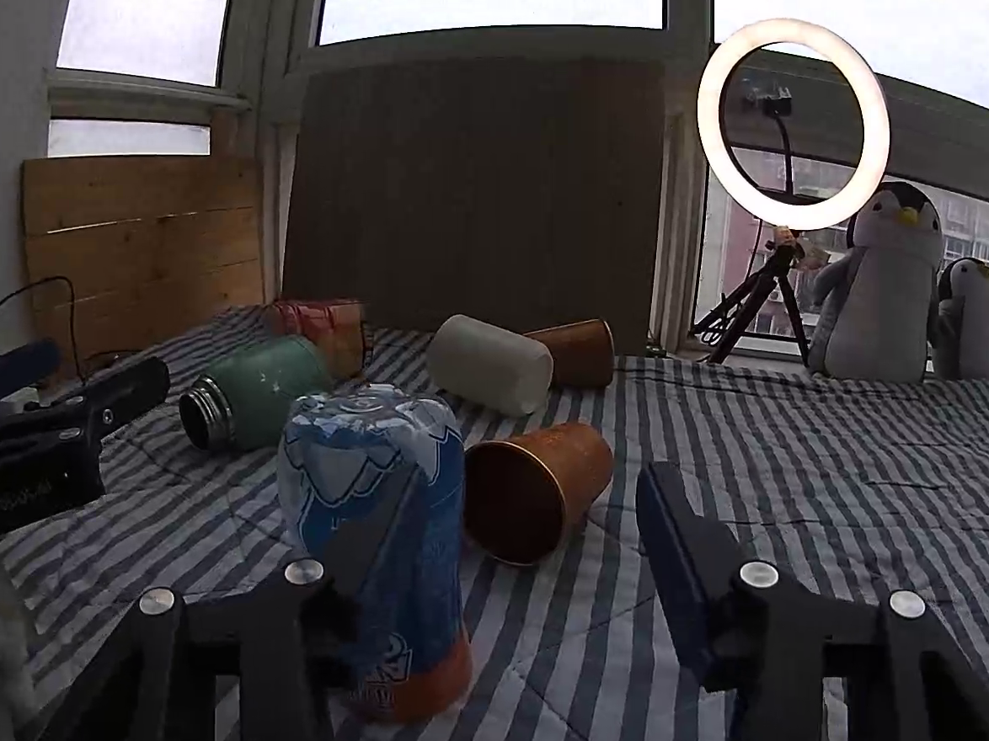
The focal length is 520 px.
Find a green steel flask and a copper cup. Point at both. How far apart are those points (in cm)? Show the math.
Green steel flask: pixel (234, 406), depth ~ 33.1 cm
Copper cup: pixel (580, 349), depth ~ 51.2 cm
Difference in the image plane ~ 26.7 cm
Depth difference = 51.2 - 33.1 = 18.1 cm
Total distance = sqrt(difference in the image plane**2 + depth difference**2) = sqrt(26.7**2 + 18.1**2) = 32.3 cm
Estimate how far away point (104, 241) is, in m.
0.497
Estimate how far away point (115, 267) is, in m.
0.521
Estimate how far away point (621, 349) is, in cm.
64.7
